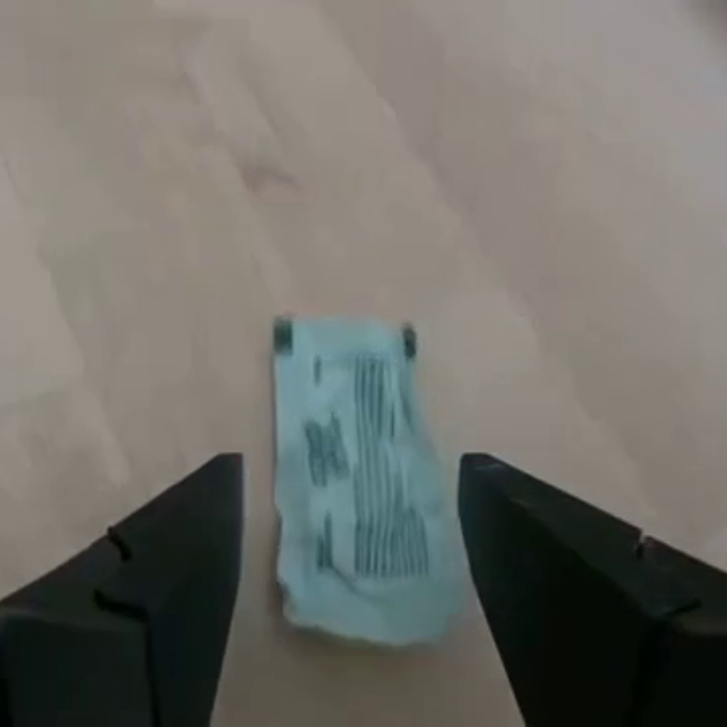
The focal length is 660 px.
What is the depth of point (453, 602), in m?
0.116
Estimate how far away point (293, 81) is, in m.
0.162
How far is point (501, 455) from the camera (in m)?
0.132
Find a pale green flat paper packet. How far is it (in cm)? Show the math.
Location: (366, 481)
Edge pixels: (363, 320), (371, 643)
Apparent size = √((371 − 363)² + (643 − 320)²) = 323 px
Real size ≈ 6.2 cm
Distance = focal length × real size / apparent size = 660 × 6.2 / 323 = 12.7 cm
